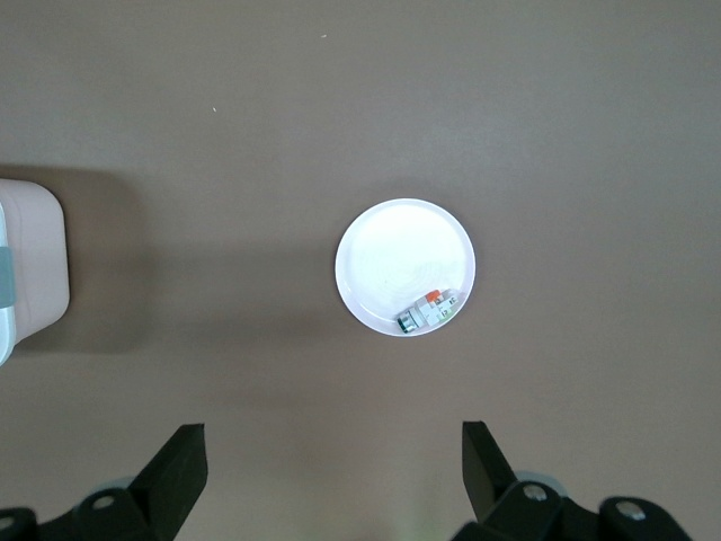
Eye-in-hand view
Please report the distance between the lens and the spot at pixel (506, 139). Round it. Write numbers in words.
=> Fifty-six centimetres
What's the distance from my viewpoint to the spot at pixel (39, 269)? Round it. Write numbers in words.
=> Fifty-three centimetres
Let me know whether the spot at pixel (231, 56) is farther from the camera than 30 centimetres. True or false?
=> True
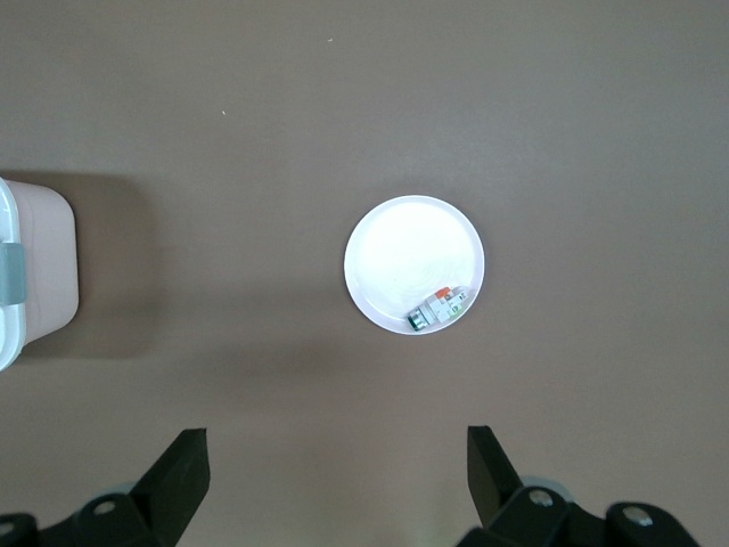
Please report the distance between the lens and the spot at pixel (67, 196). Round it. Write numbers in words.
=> Sixty centimetres
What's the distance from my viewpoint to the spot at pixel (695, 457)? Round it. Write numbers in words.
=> Sixty-two centimetres
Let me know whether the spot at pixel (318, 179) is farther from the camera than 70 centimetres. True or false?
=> False
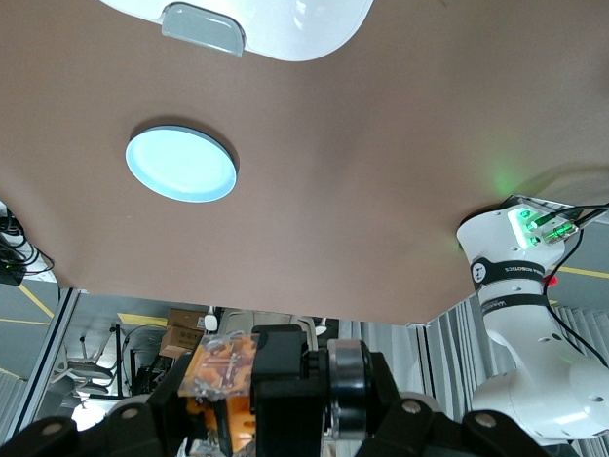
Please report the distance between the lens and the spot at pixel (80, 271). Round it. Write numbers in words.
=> One hundred eight centimetres
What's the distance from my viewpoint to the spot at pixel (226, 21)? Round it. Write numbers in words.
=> Thirty centimetres
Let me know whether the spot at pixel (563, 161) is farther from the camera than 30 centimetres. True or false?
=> True
